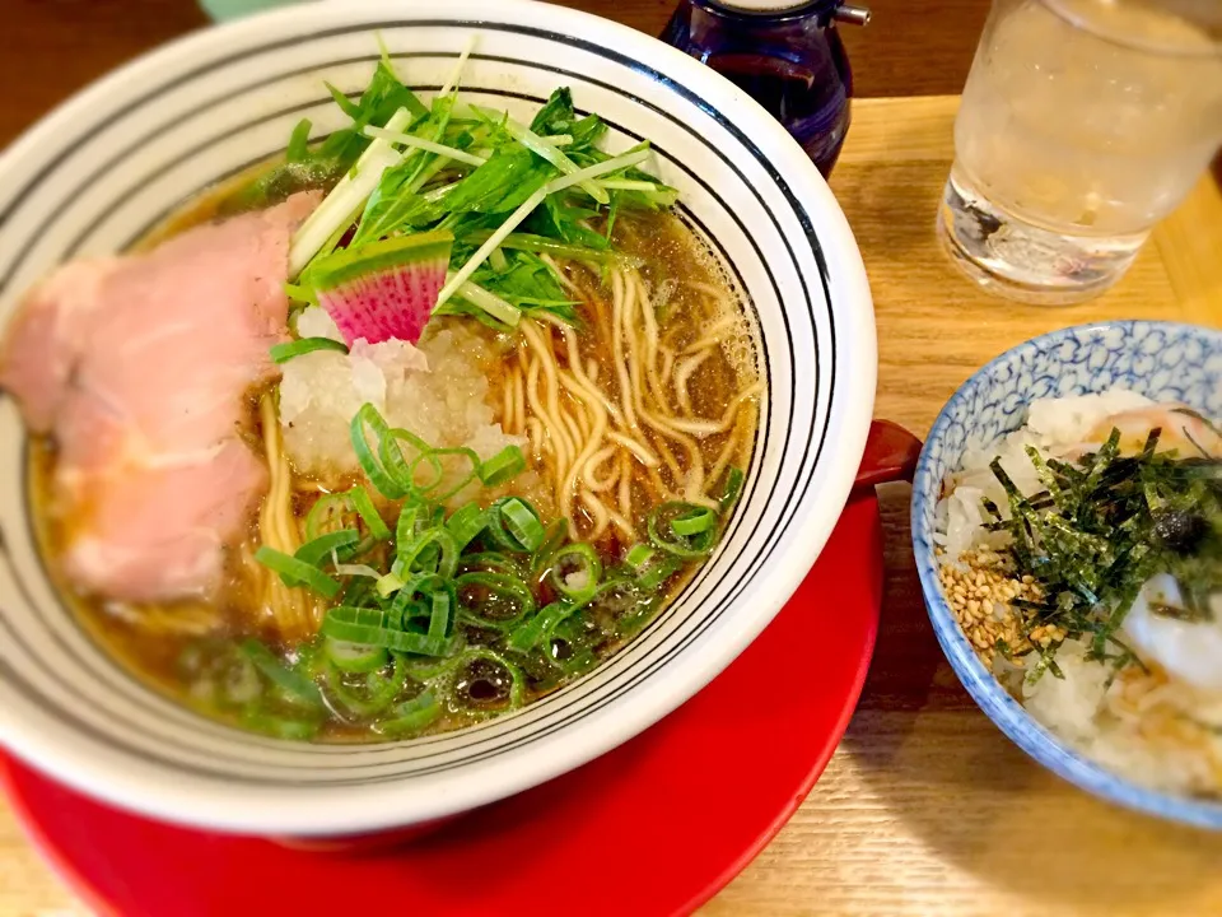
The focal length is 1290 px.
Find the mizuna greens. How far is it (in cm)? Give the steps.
Pixel: (463, 195)
Edge pixels: (261, 180), (674, 203)
Size in pixels = sqrt((674 - 261)^2 + (203 - 180)^2) = 414 px
Real size ≈ 10.1 cm
Distance = focal length * real size / size in pixels = 1290 * 10.1 / 414 = 31.5 cm
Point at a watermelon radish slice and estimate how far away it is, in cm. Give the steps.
Pixel: (383, 285)
Edge pixels: (325, 308), (448, 261)
Size in pixels = sqrt((448 - 325)^2 + (308 - 261)^2) = 132 px
Real size ≈ 3.0 cm
Distance = focal length * real size / size in pixels = 1290 * 3.0 / 132 = 29.3 cm
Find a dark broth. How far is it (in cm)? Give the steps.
Pixel: (477, 680)
Edge pixels: (126, 665), (752, 359)
Size in pixels = sqrt((752 - 126)^2 + (665 - 359)^2) = 697 px
Real size ≈ 14.9 cm
Distance = focal length * real size / size in pixels = 1290 * 14.9 / 697 = 27.6 cm
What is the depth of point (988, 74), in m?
0.361
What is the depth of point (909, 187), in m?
0.402
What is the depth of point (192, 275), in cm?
30.8
